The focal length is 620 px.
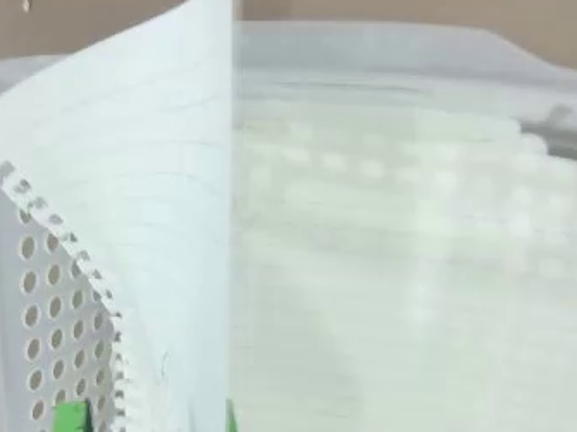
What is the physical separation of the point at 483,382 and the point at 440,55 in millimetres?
122

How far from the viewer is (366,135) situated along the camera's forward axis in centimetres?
20.1

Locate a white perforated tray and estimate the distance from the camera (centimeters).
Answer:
(35,315), 19.7 centimeters

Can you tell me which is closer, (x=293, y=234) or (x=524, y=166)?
(x=524, y=166)

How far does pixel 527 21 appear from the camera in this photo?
0.624 feet

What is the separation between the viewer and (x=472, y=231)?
20.0 cm

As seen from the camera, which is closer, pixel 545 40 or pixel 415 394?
pixel 545 40

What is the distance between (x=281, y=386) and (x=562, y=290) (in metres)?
0.108

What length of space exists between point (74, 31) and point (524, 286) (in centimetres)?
19.8

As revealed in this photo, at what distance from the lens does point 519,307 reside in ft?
0.654

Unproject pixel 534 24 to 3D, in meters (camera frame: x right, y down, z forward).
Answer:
(0.082, -0.064, 0.189)

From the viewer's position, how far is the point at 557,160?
0.187 m

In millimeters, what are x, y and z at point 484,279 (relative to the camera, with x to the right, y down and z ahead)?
(66, 20, 202)

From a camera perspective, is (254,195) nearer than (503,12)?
No

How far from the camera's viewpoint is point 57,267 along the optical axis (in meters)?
0.205

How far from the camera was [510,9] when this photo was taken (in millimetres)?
191

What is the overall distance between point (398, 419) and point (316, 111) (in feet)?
0.370

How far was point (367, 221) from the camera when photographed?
0.690 ft
